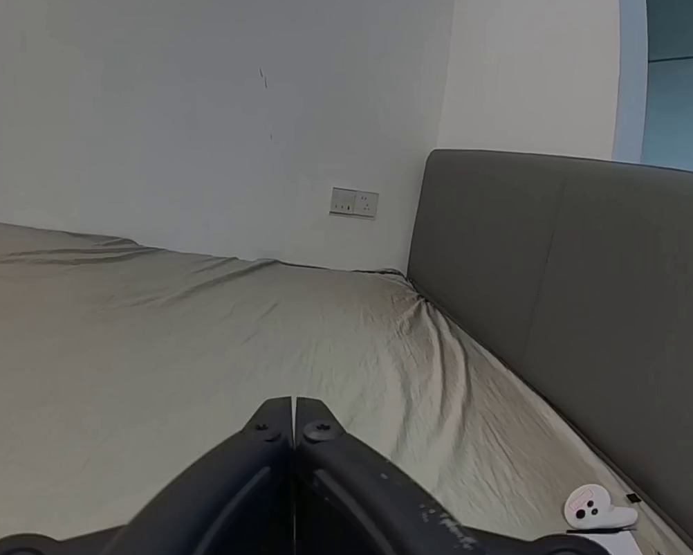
Estimate how far from the lens the spot at (154, 53) is. In centimeters, please. A rough figure will do. -> 110
the spot at (469, 79) or the spot at (19, 506) nearer to camera -> spot at (19, 506)
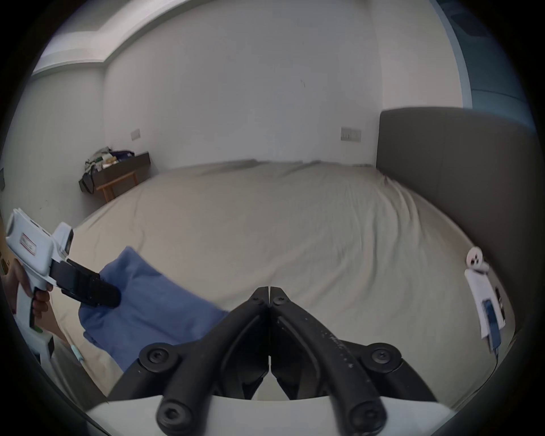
Estimate how far from the lens the spot at (195, 203) is. In centimeters, please. A rough figure will do. -> 62
the spot at (402, 244) or the spot at (293, 112) nearer to camera -> spot at (402, 244)
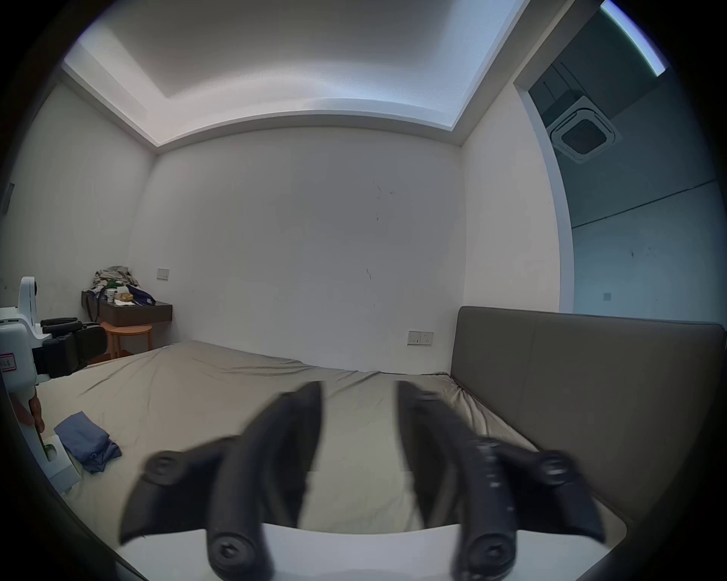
Estimate how far from the lens the spot at (265, 233) is. In centimeters, please. A rough figure will do. -> 140
the spot at (270, 149) or the spot at (490, 161) nearer to camera -> spot at (490, 161)
